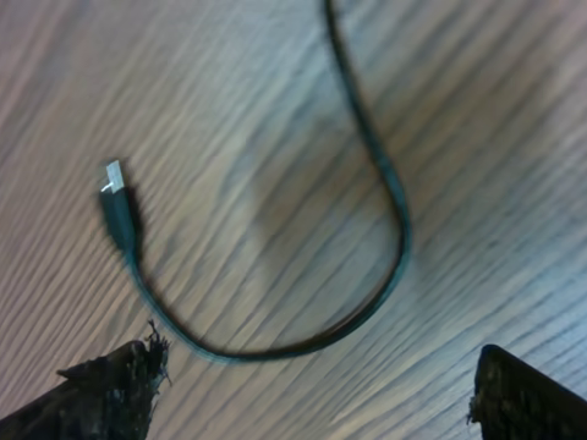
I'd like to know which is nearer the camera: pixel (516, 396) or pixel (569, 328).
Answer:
Pixel (516, 396).
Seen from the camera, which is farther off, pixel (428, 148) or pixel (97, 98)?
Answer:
Pixel (97, 98).
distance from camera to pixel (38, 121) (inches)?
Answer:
About 7 inches.
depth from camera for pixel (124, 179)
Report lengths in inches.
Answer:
About 7 inches.
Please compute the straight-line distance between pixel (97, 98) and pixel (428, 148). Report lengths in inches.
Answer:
About 6 inches.
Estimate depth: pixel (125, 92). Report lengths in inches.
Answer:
About 7 inches.
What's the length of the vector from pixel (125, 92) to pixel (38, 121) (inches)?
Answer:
About 2 inches.
